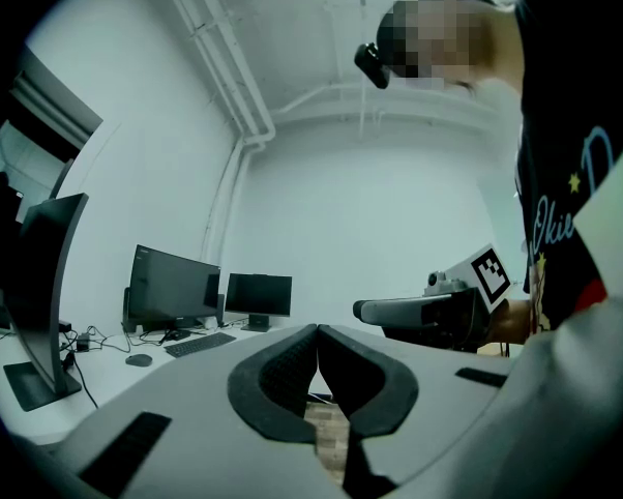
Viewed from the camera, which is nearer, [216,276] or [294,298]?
[216,276]

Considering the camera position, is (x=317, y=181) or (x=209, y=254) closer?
(x=209, y=254)

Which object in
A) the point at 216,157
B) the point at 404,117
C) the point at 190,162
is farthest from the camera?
the point at 404,117

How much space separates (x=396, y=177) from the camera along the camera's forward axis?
151.4 cm

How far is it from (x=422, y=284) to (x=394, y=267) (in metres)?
0.303

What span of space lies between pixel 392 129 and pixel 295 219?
1.918 metres

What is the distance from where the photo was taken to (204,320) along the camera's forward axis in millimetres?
934

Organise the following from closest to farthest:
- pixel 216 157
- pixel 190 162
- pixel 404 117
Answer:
pixel 190 162, pixel 216 157, pixel 404 117

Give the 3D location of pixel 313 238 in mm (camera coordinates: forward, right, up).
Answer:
(1460, 15, 103)

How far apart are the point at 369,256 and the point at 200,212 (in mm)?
1533

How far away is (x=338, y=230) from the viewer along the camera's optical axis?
1451mm

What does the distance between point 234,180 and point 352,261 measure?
1.545 m

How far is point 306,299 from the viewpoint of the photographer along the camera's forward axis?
132.3cm

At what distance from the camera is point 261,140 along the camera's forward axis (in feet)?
5.138

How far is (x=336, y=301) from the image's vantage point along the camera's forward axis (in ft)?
4.229

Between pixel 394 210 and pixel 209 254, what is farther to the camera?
pixel 394 210

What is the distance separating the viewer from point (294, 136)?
195.0 cm

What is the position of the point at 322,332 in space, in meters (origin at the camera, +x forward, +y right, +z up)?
(0.097, 0.007, -0.056)

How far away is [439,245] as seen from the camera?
1253 millimetres

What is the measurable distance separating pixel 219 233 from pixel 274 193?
2.387 ft

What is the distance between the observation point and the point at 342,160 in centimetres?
167.8

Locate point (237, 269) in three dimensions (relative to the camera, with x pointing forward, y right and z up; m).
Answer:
(1.443, -0.725, -0.197)

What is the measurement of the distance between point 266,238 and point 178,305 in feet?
3.165
